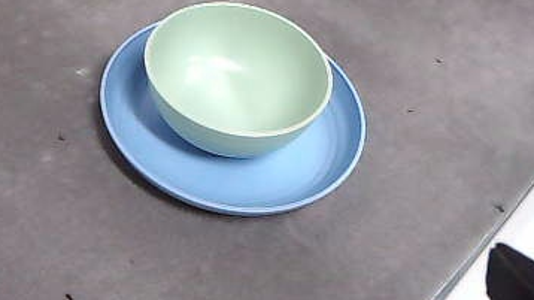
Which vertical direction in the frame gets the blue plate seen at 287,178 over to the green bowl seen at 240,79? Up.
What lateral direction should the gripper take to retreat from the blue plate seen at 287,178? Left.
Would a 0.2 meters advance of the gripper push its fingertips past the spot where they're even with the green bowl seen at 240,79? No.
